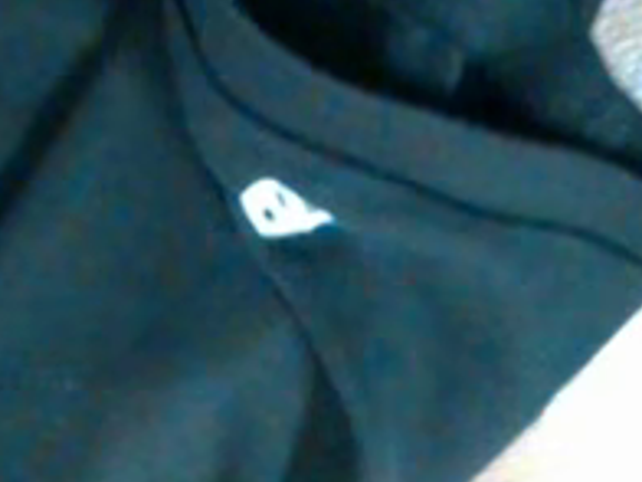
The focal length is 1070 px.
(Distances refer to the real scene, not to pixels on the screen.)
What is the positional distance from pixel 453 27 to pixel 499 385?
7.8 cm

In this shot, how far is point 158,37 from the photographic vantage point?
219 mm

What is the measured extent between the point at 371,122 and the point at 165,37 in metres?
0.046

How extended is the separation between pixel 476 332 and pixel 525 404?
21mm

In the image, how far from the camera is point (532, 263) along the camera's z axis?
8.83 inches

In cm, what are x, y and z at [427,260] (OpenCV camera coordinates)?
(2.2, 0.4, 22.6)

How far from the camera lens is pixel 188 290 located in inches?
9.38

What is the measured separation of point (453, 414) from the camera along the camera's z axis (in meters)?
0.238

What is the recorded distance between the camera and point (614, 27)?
218 mm

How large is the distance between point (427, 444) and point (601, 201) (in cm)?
6.6

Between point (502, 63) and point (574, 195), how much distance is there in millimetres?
31

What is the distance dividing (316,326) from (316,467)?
34 millimetres

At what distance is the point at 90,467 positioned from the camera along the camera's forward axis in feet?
0.834

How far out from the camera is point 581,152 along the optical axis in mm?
215

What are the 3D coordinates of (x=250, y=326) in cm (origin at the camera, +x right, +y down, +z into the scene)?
(-1.6, 1.8, 24.0)

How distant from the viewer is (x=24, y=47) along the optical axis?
0.223m

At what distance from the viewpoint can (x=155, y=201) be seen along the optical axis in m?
0.232

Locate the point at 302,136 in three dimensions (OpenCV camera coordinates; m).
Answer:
(-0.004, -0.021, 0.211)
